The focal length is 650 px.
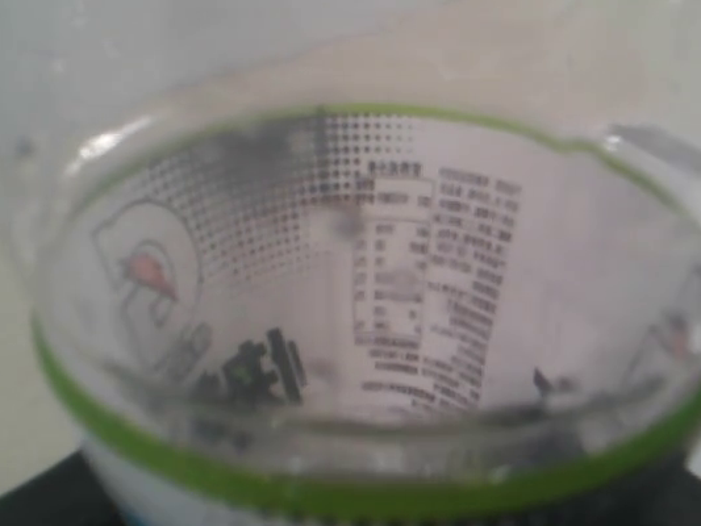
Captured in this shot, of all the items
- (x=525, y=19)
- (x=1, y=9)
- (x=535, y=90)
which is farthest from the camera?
(x=525, y=19)

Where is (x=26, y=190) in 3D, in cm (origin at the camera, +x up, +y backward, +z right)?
(4.2, -37.4, -18.3)

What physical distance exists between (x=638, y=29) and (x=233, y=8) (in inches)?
13.90

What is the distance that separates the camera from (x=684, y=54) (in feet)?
1.67

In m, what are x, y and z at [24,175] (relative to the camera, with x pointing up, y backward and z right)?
(0.051, -0.384, -0.189)

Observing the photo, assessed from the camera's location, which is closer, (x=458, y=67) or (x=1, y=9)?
(x=1, y=9)

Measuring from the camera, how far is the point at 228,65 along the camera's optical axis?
0.47 metres

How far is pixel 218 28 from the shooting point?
1.477 ft

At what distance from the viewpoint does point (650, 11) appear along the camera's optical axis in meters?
0.60

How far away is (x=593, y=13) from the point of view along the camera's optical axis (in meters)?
0.60

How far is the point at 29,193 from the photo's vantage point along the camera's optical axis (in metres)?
0.37

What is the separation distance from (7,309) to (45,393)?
0.191 feet

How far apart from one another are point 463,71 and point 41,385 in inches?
14.48

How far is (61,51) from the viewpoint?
39.0cm

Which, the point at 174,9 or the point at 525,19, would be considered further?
the point at 525,19

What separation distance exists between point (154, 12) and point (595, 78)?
0.31m

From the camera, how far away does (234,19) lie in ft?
1.50

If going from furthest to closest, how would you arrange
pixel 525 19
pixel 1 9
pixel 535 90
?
pixel 525 19
pixel 535 90
pixel 1 9

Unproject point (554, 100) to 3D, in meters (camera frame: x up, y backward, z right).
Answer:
(0.114, -0.445, 0.142)

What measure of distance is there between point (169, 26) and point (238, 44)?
0.193 ft

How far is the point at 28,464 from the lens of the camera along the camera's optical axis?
0.722 feet

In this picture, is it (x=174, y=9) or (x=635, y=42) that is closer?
(x=174, y=9)

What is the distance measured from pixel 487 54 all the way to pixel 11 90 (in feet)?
1.13
